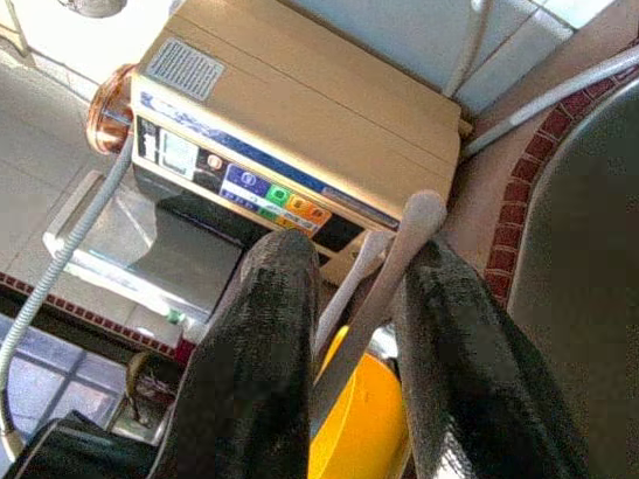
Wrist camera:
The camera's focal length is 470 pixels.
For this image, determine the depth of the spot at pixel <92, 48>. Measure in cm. About 63.4 cm.
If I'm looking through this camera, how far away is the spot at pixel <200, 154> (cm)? Depth: 39.9 cm.
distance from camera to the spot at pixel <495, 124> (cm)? Depth: 40.5 cm.
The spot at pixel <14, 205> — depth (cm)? Somewhere near 91.2 cm.
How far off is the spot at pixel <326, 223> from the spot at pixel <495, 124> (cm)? Somewhere around 17.3 cm.
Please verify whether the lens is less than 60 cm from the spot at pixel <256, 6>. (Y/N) Y.
